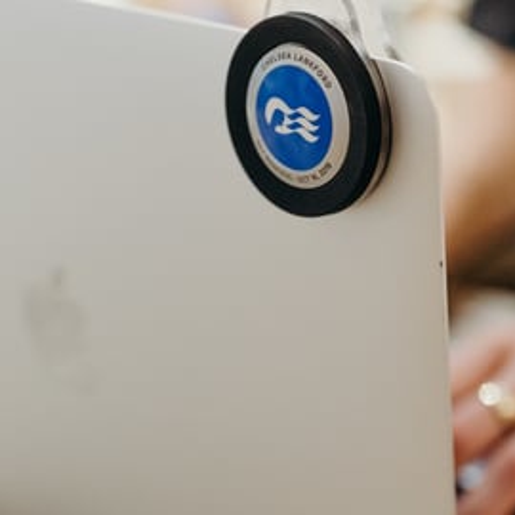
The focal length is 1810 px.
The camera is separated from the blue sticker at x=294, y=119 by 53.2cm.
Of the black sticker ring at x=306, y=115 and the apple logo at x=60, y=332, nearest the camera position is the black sticker ring.
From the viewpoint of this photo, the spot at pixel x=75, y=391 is 63.2cm away.
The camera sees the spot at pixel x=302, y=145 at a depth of 53.4cm.
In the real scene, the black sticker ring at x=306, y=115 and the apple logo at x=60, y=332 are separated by 15.1cm, point to point.
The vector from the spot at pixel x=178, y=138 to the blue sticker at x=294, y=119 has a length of 5.4cm.
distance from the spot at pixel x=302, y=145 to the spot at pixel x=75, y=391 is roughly 15.4cm
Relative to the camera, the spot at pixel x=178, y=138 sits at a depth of 56.8cm.
